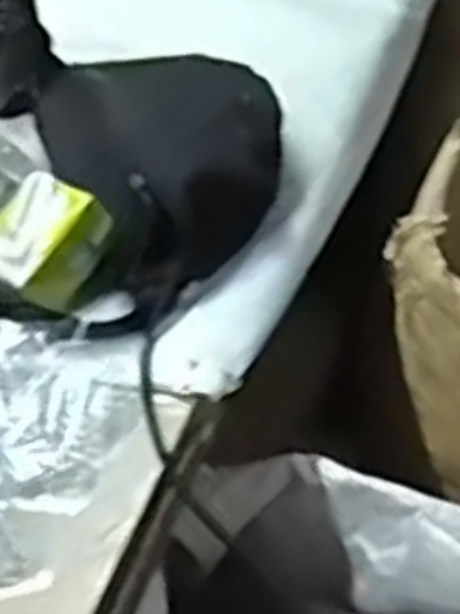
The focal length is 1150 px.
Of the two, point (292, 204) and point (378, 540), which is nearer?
point (378, 540)

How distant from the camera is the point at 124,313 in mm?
711

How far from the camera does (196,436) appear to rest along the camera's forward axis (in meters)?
0.633

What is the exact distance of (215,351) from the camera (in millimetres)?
669

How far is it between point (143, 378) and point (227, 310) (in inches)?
3.12

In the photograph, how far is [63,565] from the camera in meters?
0.556

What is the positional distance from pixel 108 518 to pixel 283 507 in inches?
10.25

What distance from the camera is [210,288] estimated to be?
73.1cm

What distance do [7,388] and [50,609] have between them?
152 mm

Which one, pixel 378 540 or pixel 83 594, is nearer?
pixel 83 594

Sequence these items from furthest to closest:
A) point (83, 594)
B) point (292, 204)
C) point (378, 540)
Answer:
1. point (292, 204)
2. point (378, 540)
3. point (83, 594)

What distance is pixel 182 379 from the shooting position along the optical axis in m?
0.664

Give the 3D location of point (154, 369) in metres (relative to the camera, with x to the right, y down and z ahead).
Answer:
(-0.043, 0.037, 0.679)

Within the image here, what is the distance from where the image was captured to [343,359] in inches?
53.58

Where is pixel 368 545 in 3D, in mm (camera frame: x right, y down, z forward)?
(86, 149, 708)

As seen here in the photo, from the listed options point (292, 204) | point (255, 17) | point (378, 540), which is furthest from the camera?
point (255, 17)

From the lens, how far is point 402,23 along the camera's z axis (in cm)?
107.3

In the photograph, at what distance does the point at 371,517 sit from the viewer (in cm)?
70.2

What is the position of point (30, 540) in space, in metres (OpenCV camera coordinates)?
(-0.097, 0.114, 0.569)

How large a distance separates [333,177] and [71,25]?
44.1 centimetres

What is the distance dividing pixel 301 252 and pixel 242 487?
0.513ft

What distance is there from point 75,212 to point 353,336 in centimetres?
70.2
